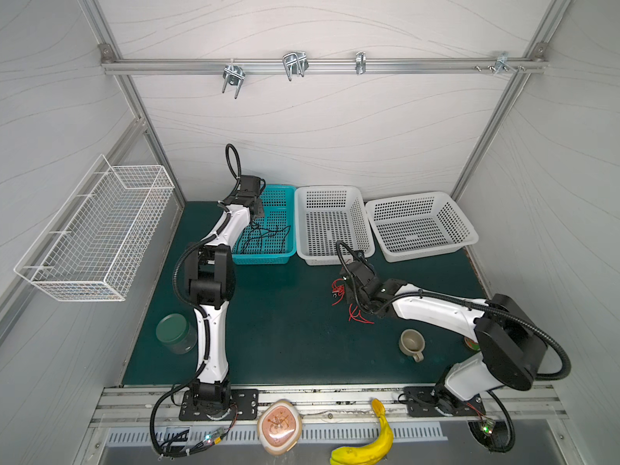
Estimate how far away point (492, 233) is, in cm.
101.0
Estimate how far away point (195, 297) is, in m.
0.602
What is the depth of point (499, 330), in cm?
45.0
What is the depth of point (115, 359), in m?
0.823
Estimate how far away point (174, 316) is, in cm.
78.5
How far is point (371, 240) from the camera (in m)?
0.989
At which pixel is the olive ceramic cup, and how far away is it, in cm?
(412, 342), 85.5 cm
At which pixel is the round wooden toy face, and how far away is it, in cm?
(280, 418), 70.8 cm
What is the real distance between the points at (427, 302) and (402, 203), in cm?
54.9
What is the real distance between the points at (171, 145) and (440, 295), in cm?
101.4
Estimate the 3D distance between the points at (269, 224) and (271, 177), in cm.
19.3
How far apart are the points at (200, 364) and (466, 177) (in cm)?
114.5
